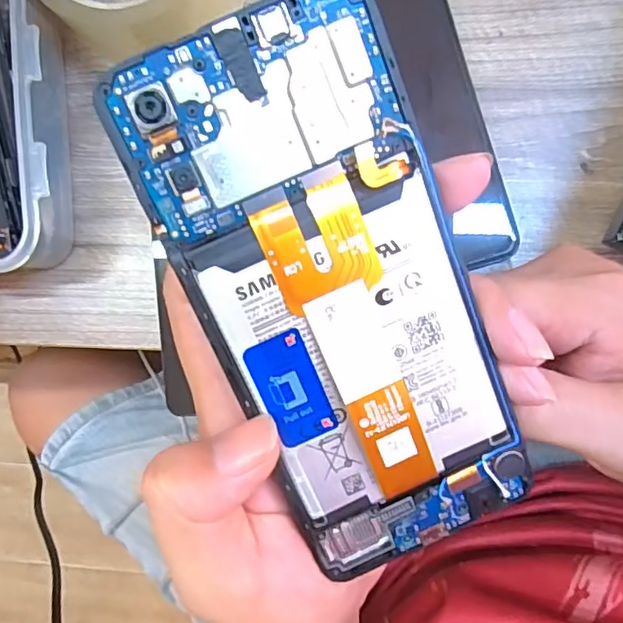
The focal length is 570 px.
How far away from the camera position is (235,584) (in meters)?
0.163

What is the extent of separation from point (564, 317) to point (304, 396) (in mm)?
93

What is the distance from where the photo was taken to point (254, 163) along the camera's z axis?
14.6 centimetres

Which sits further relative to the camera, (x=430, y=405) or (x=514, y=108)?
(x=514, y=108)

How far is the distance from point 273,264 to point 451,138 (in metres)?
0.145

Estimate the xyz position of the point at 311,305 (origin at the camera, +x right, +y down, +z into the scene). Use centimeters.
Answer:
(0.0, -0.2, 15.7)

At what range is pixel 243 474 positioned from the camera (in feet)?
0.505

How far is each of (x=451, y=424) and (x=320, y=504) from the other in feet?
0.153

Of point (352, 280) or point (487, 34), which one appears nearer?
point (352, 280)

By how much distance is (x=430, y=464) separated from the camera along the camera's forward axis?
177 mm

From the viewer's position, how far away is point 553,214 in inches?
10.70

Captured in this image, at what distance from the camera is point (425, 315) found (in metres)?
0.166

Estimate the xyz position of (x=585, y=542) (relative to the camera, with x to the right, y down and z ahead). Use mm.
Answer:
(152, 128, 332)

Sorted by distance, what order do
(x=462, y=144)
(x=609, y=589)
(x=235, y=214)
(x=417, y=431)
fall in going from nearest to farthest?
(x=235, y=214) → (x=417, y=431) → (x=462, y=144) → (x=609, y=589)

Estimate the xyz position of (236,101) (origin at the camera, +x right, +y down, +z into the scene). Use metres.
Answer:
(-0.019, -0.053, 0.141)

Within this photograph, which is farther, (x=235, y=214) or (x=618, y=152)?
(x=618, y=152)

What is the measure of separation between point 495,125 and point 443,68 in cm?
3.7

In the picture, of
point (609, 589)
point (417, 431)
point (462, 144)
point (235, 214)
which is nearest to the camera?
point (235, 214)

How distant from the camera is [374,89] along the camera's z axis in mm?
148

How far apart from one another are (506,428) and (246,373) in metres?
0.083

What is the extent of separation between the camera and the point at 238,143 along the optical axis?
0.472 ft

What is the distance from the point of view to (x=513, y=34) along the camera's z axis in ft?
0.895

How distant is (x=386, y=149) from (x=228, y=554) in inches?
4.72
